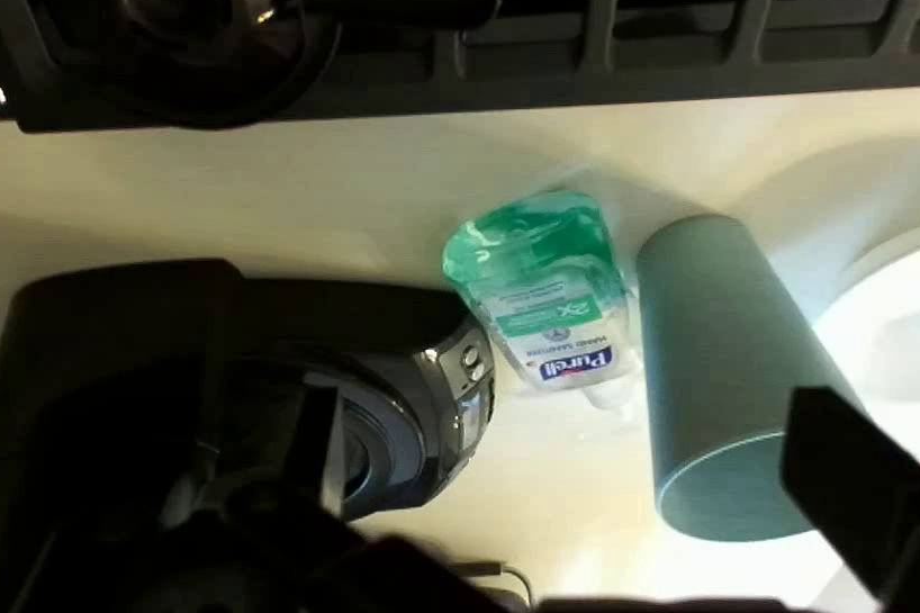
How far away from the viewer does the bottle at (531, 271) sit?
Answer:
It's about 35.6cm away.
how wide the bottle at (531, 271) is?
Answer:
Around 6.3cm, I'd say.
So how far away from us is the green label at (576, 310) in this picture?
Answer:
36.4cm or so.
